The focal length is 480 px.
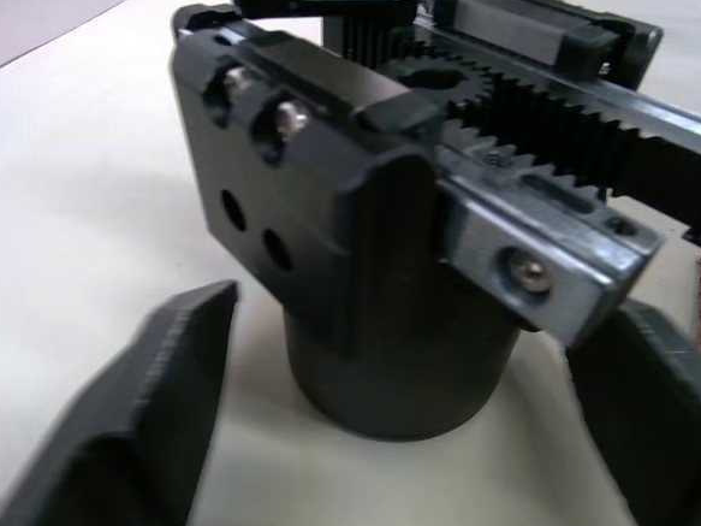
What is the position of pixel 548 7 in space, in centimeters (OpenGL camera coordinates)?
(3.2, 4.1, -7.6)

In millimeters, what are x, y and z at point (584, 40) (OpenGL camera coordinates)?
(34, 32, -68)

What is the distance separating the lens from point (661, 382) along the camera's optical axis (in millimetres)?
64

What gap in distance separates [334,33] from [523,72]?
32mm

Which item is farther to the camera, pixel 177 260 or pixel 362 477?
pixel 177 260

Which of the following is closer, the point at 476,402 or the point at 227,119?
the point at 227,119

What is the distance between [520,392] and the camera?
0.344ft

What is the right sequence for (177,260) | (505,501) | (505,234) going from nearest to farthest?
(505,234) → (505,501) → (177,260)

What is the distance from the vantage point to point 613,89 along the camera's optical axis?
0.069 m

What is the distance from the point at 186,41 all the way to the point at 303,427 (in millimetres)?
75

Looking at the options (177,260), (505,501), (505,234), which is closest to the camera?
(505,234)

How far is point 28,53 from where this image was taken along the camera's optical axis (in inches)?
9.73

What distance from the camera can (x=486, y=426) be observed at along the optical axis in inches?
3.92

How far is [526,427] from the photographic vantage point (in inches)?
3.90

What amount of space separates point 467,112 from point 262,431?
0.073 meters

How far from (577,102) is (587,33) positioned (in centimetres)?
1.2

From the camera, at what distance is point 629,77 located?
78mm

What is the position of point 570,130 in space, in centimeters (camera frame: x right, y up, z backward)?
(3.1, 1.9, -6.7)

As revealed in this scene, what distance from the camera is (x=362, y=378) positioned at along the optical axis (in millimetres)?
81

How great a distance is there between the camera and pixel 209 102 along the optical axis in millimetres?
66

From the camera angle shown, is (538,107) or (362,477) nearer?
(538,107)

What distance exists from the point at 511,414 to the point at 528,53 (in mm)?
71

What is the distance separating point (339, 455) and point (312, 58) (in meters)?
0.073
